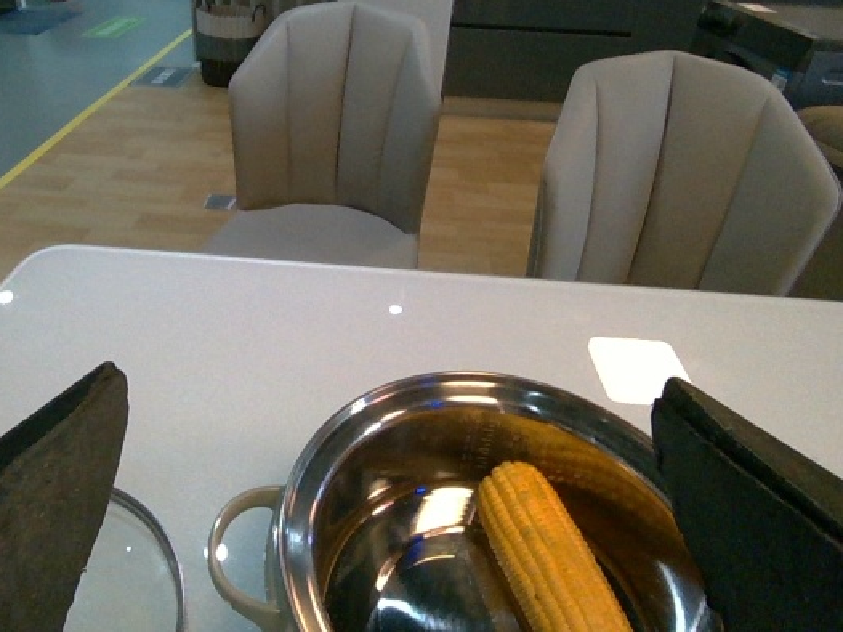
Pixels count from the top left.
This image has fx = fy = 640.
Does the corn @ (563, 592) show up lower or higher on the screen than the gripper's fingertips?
The corn @ (563, 592) is lower in the 2D image.
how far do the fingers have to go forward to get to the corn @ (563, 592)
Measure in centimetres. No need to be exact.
13 cm in the pointing direction.
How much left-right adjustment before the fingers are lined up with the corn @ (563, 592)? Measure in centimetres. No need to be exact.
Roughly 12 cm to the right.
